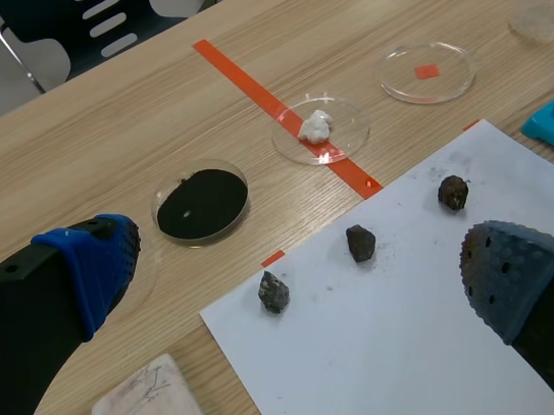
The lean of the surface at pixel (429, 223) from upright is 90°.
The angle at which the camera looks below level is 53°.
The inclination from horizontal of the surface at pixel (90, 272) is 88°.
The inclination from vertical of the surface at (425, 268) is 90°.
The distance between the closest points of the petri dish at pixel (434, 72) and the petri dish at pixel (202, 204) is 0.169 meters.
